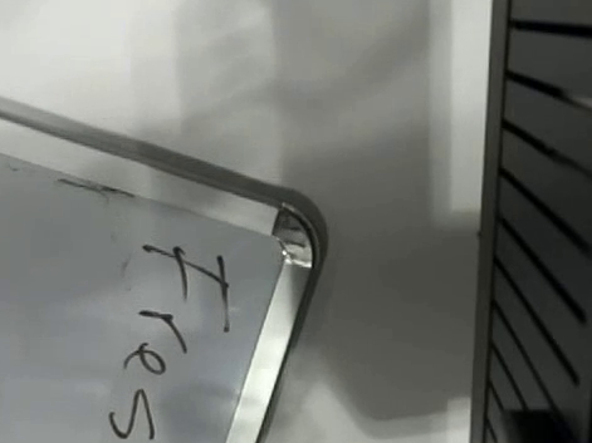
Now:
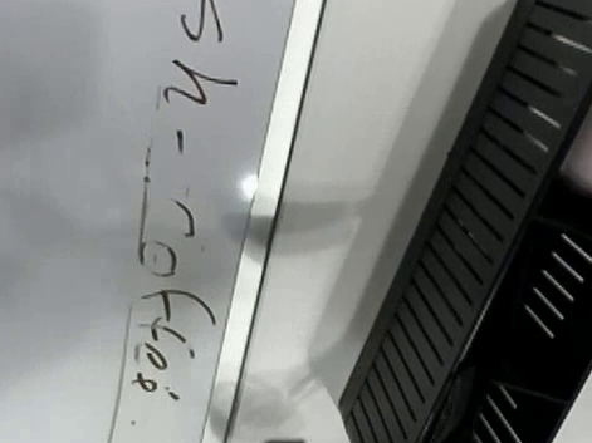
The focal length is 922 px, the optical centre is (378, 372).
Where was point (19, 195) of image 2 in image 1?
out of view
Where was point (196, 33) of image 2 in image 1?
[125, 430]
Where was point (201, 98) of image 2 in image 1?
out of view
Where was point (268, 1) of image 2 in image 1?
[208, 401]
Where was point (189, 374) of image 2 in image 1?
out of view
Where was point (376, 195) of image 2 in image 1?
out of view
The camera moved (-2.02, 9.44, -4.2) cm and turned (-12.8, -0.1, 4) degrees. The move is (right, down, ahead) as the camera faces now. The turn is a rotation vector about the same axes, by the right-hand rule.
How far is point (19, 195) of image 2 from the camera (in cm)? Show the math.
Match in image 1: out of view, so can't triangulate
Depth by eye ≈ 40.7 cm
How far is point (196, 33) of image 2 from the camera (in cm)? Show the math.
Match in image 1: (125, 430)
Lens distortion: small
With the camera's turn undone = (125, 430) rotated by (12.8, 0.1, -4) degrees = (122, 241)
Disparity in y = 241 − 33 = 208 px
Pixels from centre = 241 − 372 = -131 px
Depth = (focal length × move down − pixels from centre × move ahead) / disparity = (922 × 9.44 − (-131) × (-4.2)) / 208 = (8703.68 − 550.2) / 208 = 8153.48 / 208 = 39.2 cm
